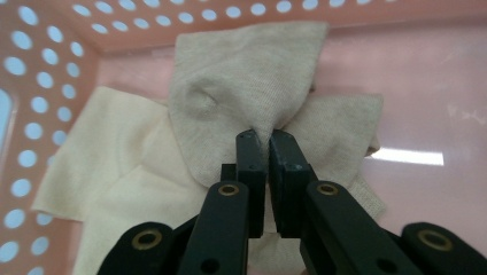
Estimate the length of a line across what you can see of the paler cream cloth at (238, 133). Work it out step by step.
Real size ≈ 18.0 cm
Opposite edges: (46, 173), (380, 105)
Apparent size = √((380 - 46)² + (173 - 105)²) = 341 px
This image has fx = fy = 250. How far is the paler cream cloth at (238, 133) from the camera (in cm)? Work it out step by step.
Distance = focal length · real size / apparent size = 250 · 18.0 / 341 = 13.2 cm
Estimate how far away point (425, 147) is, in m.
0.133
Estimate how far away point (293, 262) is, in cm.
11.5
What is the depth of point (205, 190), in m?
0.112
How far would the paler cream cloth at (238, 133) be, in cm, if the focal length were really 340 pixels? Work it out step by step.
Distance = focal length · real size / apparent size = 340 · 18.0 / 341 = 17.9 cm
